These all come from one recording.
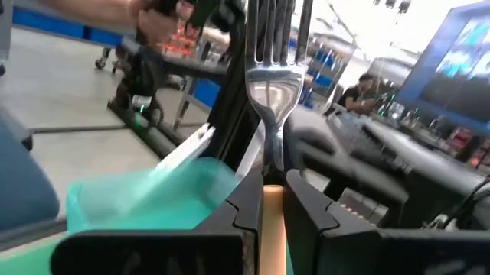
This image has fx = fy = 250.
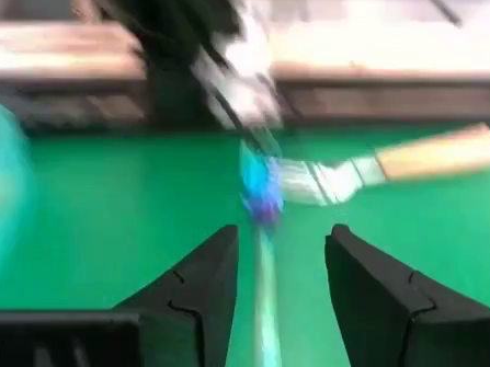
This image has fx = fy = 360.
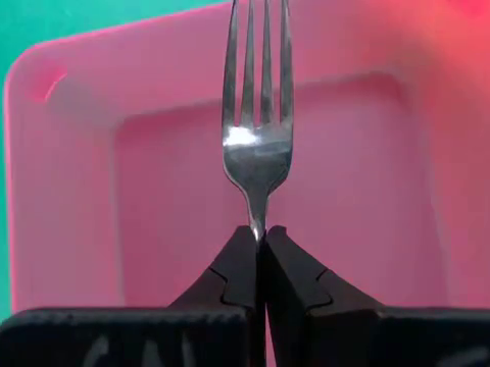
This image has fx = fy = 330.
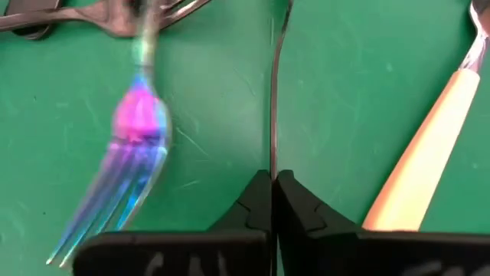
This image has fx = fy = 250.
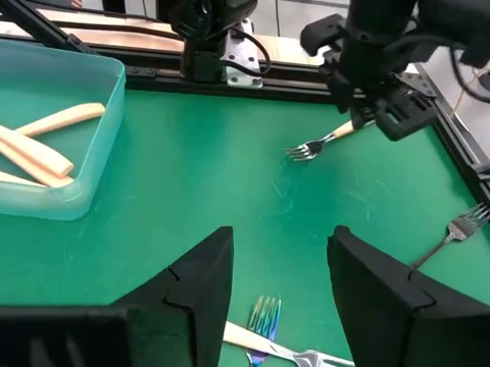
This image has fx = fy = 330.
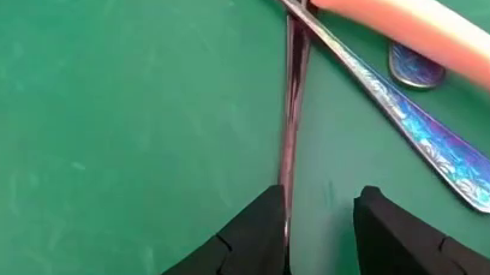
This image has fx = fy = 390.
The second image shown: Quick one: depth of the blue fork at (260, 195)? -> 26.6 cm
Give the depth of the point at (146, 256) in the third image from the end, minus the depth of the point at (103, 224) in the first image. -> -21.8 cm
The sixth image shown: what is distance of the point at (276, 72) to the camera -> 12.9 cm
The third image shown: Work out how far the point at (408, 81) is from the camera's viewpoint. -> 18.9 cm
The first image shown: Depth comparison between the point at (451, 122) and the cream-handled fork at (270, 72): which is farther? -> the point at (451, 122)
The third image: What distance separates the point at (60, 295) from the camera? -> 16.3 cm
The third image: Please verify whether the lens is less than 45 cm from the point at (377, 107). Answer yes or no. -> yes
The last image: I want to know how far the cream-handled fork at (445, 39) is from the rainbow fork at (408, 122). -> 2.7 cm
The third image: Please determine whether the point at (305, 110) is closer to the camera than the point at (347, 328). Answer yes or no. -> no
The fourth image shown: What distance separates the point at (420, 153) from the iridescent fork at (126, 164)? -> 12.4 cm
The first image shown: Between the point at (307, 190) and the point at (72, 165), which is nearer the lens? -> the point at (307, 190)
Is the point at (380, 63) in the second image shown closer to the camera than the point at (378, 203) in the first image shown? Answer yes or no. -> yes
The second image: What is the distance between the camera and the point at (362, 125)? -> 32.9 cm
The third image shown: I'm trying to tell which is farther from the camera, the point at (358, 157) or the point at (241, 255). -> the point at (358, 157)
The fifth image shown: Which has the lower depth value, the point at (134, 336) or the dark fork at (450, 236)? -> the point at (134, 336)
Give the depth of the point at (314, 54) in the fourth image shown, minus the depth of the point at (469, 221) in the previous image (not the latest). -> -30.0 cm
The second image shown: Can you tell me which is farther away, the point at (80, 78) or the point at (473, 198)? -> the point at (80, 78)
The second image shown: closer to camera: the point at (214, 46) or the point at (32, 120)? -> the point at (214, 46)
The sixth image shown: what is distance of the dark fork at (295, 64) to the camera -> 12.9 cm
